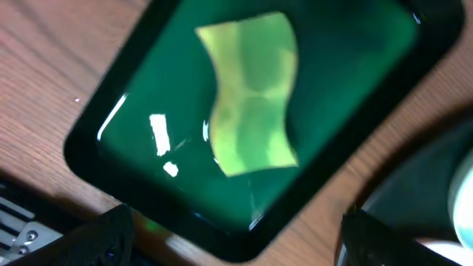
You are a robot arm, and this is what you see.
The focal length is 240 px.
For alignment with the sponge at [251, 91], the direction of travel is right.
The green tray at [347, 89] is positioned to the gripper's right.
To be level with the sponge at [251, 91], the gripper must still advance 4.5 in.
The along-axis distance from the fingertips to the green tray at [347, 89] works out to 5.6 in.
